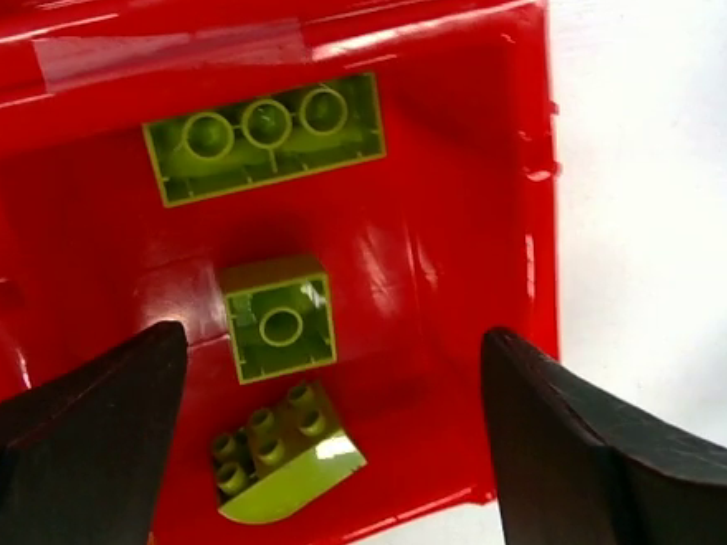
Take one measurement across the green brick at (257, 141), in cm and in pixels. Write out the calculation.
Actual size: about 6.2 cm
Edges: (153, 166), (378, 113)
Apparent size = sqrt((378 - 153)^2 + (166 - 113)^2) = 231 px
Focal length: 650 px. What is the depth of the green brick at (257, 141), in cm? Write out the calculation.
Distance from the camera = focal length * actual size / apparent size = 650 * 6.2 / 231 = 17.4 cm
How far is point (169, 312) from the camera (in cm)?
20.5
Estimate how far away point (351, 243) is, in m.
0.216
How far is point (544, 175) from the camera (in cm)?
14.2
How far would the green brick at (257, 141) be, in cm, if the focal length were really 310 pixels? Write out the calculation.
Distance from the camera = focal length * actual size / apparent size = 310 * 6.2 / 231 = 8.3 cm
